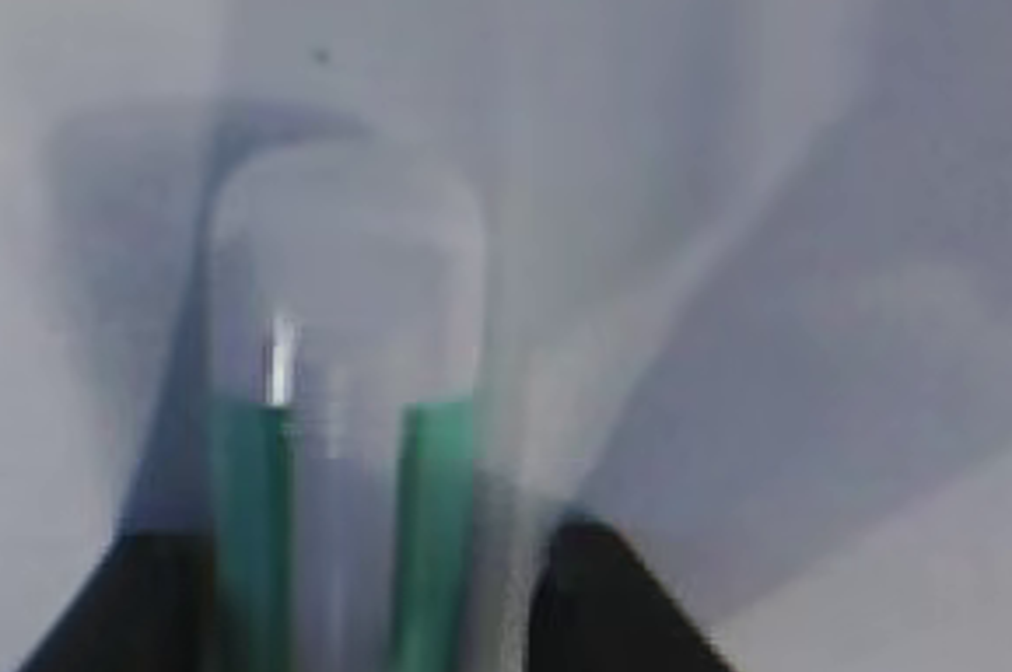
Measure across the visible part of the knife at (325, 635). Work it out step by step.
True size ≈ 1.6 cm
Opposite edges: (218, 635), (470, 635)
Apparent size = 470 - 218 = 252 px
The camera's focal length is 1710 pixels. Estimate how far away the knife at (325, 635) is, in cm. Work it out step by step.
Distance from the camera = focal length × true size / apparent size = 1710 × 1.6 / 252 = 10.9 cm
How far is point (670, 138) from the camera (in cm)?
10.0
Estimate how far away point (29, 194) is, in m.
0.102
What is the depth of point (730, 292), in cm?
10.6
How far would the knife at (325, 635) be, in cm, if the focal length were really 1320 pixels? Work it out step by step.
Distance from the camera = focal length × true size / apparent size = 1320 × 1.6 / 252 = 8.4 cm
